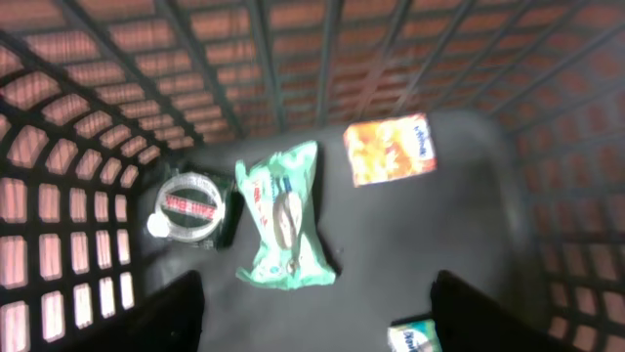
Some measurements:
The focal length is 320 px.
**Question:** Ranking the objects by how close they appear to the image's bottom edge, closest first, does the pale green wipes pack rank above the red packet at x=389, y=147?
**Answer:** Yes

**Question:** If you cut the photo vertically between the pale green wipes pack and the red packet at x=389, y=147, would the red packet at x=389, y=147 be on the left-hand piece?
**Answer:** No

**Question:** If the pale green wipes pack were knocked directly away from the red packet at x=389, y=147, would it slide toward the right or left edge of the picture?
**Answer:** Left

